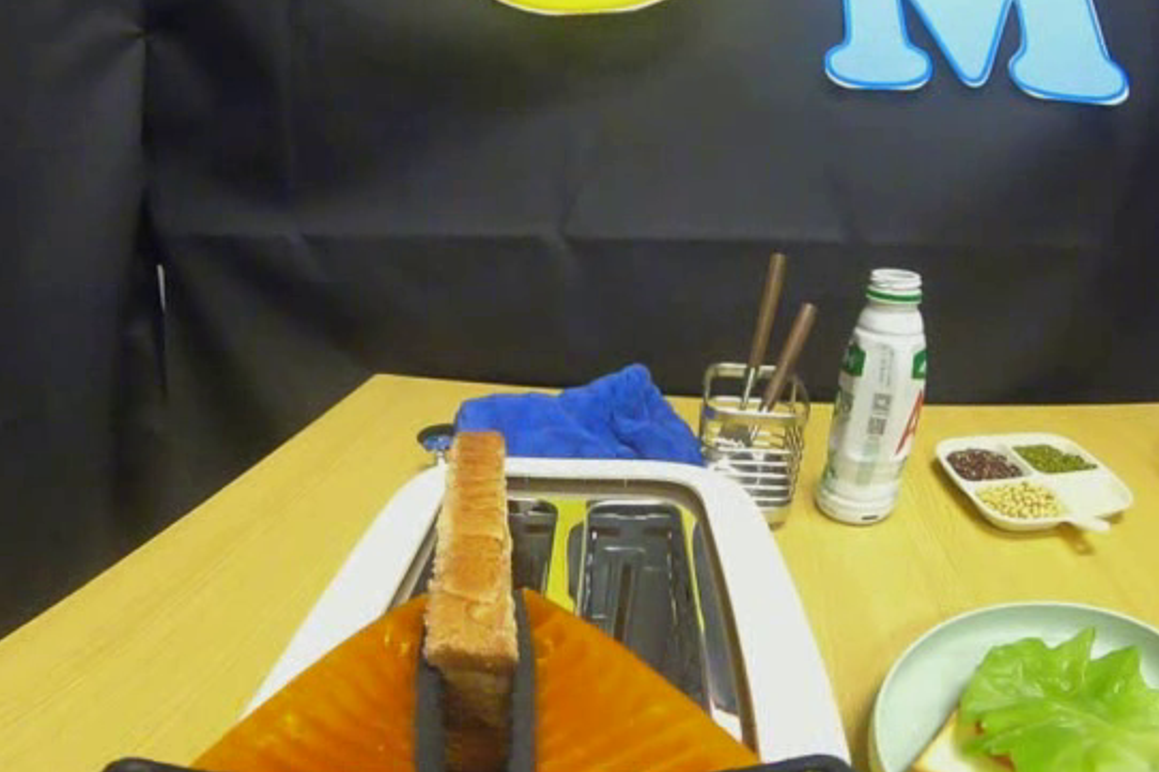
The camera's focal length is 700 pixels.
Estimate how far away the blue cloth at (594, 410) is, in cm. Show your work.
True size ~ 16.9 cm
Opposite edges: (463, 405), (677, 414)
Apparent size = sqrt((677 - 463)**2 + (414 - 405)**2) = 214 px
Distance from the camera = focal length * true size / apparent size = 700 * 16.9 / 214 = 55.3 cm
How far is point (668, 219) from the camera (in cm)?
72.6
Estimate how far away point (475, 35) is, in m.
0.74
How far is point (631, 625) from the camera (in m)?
0.16
